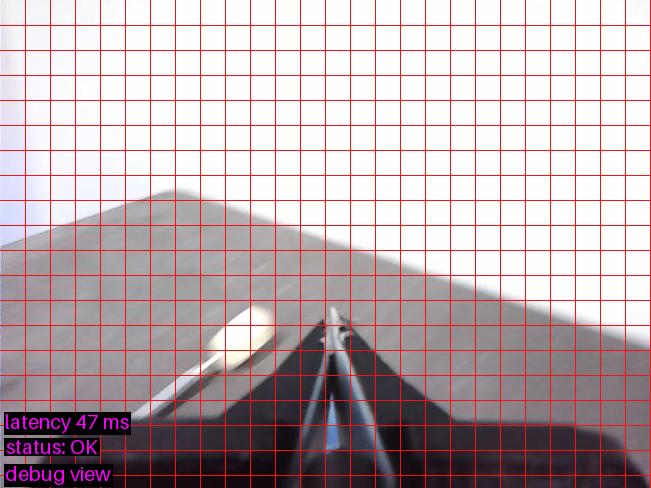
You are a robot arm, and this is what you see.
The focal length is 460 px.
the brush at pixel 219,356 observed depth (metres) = 0.598
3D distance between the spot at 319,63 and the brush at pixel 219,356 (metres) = 0.533
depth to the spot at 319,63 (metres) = 0.820
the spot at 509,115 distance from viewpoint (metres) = 0.695
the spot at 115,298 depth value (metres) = 0.729
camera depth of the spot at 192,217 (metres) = 1.015
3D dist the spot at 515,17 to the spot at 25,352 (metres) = 0.804
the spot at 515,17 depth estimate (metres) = 0.642
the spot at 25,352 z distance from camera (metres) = 0.607
